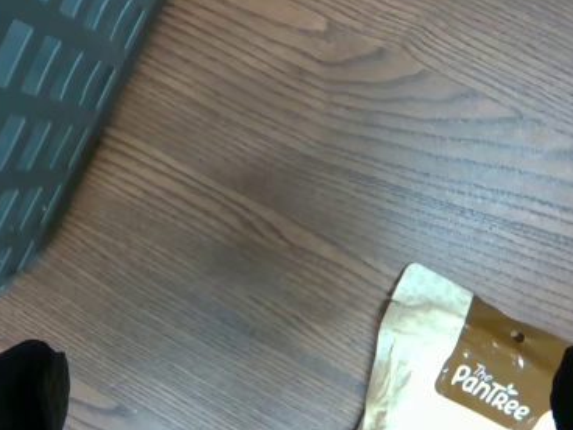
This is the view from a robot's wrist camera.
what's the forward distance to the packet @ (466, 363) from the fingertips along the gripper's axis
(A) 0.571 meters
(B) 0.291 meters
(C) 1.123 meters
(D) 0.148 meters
D
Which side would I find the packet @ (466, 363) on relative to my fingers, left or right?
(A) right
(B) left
A
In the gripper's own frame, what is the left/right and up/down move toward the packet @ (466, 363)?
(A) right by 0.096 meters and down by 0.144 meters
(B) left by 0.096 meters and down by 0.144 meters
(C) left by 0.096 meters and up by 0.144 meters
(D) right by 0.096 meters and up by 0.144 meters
A
